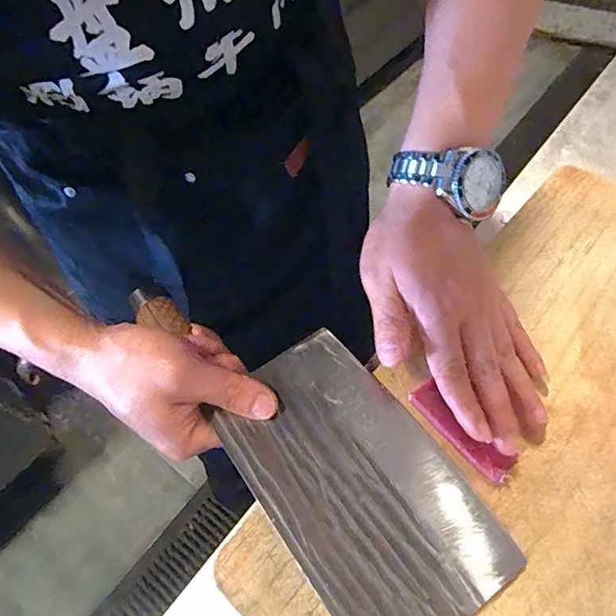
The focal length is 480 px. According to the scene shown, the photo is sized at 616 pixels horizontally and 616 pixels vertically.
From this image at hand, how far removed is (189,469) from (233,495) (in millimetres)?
443

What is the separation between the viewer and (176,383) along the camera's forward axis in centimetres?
27.2

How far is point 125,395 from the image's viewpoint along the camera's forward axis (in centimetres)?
27.5

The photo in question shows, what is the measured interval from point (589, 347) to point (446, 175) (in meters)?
0.15

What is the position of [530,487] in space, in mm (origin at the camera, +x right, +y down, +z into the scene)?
(128, 103, 256)

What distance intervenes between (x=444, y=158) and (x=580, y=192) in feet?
0.50

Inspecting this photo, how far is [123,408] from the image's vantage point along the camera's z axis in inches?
10.91

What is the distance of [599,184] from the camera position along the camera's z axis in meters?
0.37

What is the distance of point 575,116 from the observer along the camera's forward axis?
47.0cm

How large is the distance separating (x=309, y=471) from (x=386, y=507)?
4.8 cm

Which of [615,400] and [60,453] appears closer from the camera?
[615,400]

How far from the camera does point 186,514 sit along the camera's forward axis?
108.6cm

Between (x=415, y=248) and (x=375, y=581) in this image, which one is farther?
(x=415, y=248)

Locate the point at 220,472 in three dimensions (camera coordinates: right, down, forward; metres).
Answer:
(-0.141, 0.267, 0.762)

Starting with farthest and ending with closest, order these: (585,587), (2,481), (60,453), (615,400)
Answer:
(60,453), (2,481), (615,400), (585,587)

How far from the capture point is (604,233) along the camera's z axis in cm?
34.3

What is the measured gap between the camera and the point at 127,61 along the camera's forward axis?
0.27 meters

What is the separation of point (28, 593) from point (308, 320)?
1101 mm

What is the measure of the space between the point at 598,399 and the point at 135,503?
1.12 metres

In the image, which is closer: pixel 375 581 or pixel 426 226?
pixel 375 581

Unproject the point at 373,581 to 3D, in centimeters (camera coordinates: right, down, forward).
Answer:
(3.3, 14.0, 23.1)

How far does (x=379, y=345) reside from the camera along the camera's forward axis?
0.28 m

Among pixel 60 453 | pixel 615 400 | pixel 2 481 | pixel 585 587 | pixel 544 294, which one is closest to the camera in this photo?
pixel 585 587
